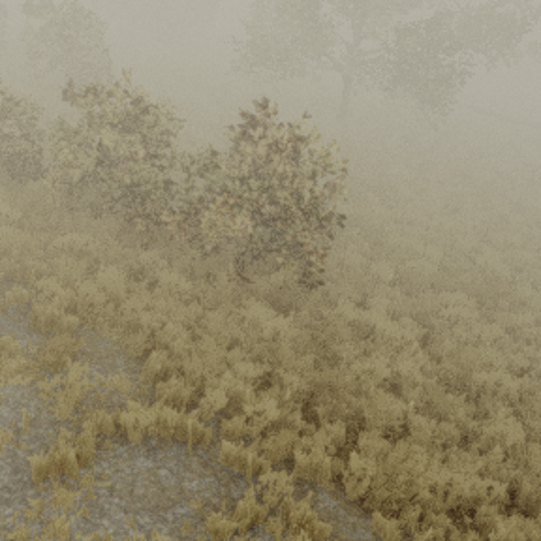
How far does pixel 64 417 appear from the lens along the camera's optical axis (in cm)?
664

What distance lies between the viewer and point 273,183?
33.2 feet

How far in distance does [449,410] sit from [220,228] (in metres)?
4.36

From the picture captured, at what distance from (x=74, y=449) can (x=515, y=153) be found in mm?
28731

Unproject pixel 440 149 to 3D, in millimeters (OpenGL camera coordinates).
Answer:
(7214, 5196, -25220)

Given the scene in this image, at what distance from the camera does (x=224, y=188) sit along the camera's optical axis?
1064 cm

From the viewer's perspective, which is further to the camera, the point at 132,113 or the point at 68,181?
the point at 68,181

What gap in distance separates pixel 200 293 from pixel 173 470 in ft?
12.3

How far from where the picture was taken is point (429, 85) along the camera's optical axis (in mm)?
24185

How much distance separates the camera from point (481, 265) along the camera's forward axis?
13.5m

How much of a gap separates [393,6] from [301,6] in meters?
4.15

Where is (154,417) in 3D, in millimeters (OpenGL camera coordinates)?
(-1232, -1555, -6521)

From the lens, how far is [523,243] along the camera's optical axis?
53.1 feet

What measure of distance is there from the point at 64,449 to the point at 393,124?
2710 centimetres

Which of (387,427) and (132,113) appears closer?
(387,427)

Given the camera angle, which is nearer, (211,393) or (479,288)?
(211,393)

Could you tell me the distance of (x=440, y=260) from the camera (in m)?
13.4

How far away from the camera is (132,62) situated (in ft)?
104

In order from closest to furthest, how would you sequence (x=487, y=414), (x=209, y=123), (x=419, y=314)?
(x=487, y=414) < (x=419, y=314) < (x=209, y=123)

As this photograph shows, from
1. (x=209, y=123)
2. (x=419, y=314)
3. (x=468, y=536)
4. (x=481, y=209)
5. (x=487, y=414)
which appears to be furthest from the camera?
(x=209, y=123)

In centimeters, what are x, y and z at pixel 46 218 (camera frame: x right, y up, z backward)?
(-419, 99, -1118)

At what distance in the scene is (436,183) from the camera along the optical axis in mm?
19099

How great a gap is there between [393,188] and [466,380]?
8707 mm
